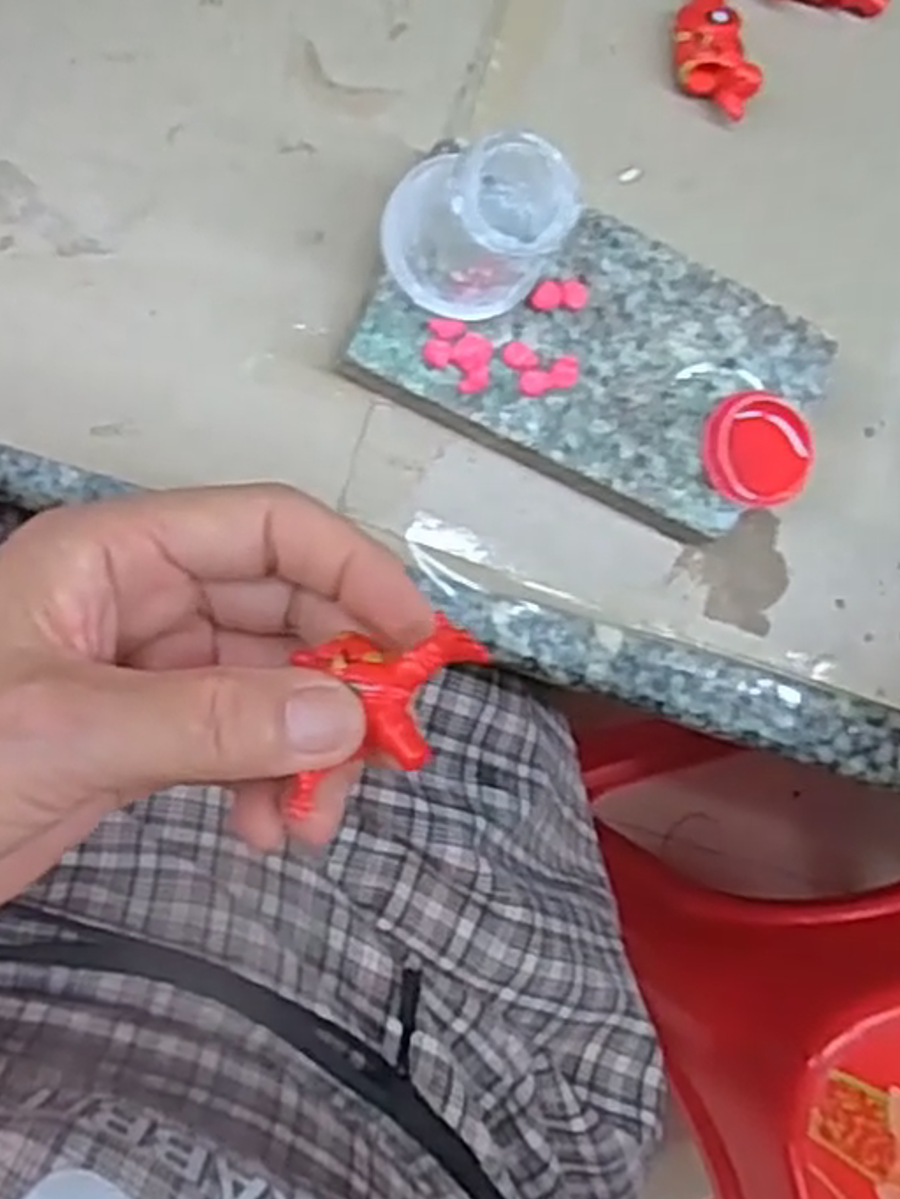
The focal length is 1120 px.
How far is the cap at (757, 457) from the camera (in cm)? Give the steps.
Opposite edges: (757, 390), (757, 509)
True size ≈ 2.9 cm
Apparent size = 509 - 390 = 119 px
Depth = focal length * true size / apparent size = 1120 * 2.9 / 119 = 27.3 cm
